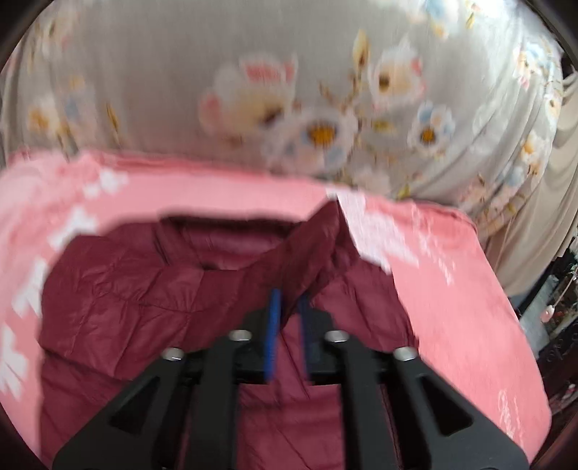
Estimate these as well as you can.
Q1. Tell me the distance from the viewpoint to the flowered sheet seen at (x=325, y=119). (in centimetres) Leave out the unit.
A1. 43

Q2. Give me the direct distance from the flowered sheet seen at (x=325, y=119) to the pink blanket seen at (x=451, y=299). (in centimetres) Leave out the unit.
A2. 48

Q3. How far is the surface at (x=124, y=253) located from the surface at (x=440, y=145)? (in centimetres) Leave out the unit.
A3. 78

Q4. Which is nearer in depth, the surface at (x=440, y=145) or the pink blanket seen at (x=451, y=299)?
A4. pink blanket seen at (x=451, y=299)

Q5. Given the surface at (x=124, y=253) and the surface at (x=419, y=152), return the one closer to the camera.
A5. surface at (x=124, y=253)

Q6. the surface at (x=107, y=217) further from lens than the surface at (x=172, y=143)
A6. no

